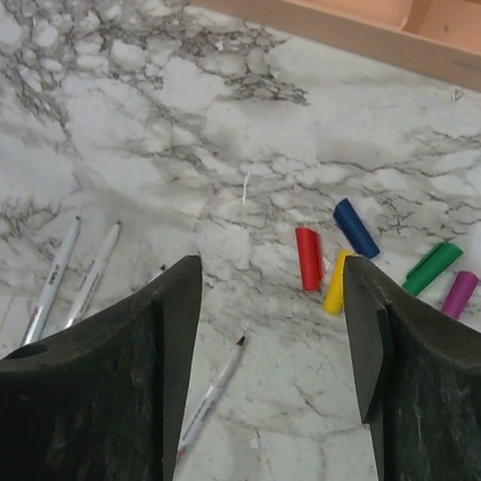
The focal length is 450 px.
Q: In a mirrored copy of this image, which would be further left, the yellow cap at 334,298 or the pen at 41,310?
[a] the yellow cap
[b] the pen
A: a
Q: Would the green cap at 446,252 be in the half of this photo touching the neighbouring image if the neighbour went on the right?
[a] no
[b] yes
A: b
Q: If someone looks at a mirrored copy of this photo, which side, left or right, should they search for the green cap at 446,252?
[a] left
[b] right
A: a
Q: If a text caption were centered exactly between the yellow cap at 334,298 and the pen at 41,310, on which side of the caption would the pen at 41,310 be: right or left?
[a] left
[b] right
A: a
